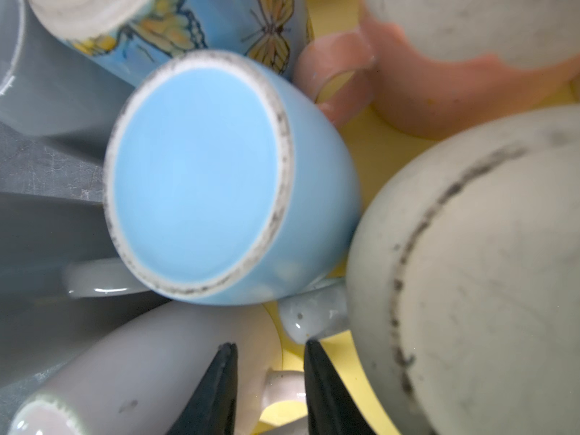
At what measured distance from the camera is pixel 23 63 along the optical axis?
8.8 cm

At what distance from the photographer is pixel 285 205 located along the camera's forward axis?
0.050m

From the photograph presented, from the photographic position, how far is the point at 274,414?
0.152 meters

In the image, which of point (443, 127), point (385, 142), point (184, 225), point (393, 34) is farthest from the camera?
point (385, 142)

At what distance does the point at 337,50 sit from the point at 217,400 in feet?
0.389

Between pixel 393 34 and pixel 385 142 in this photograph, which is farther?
pixel 385 142

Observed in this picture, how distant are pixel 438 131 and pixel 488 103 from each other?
0.097ft

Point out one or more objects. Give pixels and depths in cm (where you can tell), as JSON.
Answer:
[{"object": "pale pink mug", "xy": [155, 358]}, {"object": "light blue mug", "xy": [201, 180], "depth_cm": 5.5}]

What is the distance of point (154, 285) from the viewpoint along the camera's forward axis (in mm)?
58

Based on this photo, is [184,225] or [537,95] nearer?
[184,225]

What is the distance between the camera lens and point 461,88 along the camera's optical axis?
0.085 m

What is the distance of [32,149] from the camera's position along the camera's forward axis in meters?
0.248

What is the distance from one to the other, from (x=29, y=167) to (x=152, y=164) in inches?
12.76

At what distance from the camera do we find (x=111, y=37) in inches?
2.50

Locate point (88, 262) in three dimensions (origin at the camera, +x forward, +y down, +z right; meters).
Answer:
(0.092, 0.017, -0.082)

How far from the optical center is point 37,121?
10.4cm

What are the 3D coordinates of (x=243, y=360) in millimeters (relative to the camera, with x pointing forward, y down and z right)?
(100, 56, -20)
